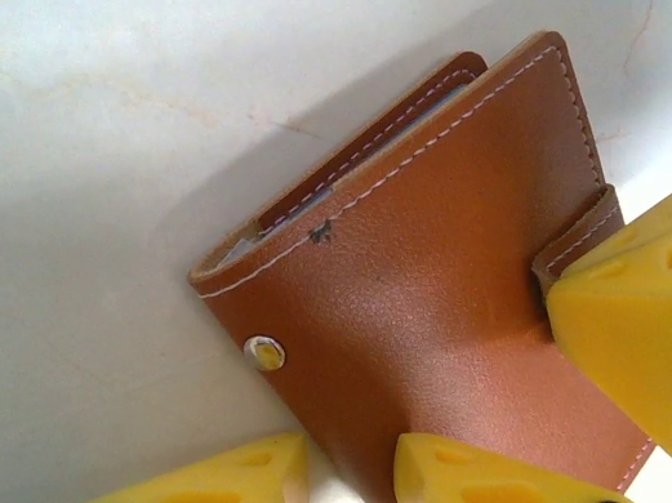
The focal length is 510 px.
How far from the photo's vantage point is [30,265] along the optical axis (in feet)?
0.227

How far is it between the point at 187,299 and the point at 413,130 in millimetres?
45

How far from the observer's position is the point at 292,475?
76mm

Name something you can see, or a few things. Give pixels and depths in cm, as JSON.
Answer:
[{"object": "yellow block", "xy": [661, 345], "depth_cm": 6.7}, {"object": "brown stitched wallet", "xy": [448, 292], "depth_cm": 8.8}, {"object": "pale snap", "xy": [265, 352], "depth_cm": 7.8}]

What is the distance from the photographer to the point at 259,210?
84 mm

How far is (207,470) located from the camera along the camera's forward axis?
0.074 meters

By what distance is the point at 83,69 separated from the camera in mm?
71

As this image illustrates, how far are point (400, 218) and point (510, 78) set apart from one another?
0.032 metres

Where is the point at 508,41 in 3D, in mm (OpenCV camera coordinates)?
(38, -46, 111)

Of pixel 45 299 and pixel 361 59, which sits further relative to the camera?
pixel 361 59

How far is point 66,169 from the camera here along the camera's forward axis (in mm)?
70

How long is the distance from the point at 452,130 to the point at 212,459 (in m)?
0.065

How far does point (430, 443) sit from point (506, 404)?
24 mm

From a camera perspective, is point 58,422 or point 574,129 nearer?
point 58,422

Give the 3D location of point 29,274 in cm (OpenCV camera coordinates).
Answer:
(-4.2, 0.3, 6.9)

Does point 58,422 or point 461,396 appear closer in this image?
point 58,422

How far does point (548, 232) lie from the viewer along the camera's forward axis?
0.096m

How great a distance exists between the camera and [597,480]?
115 mm
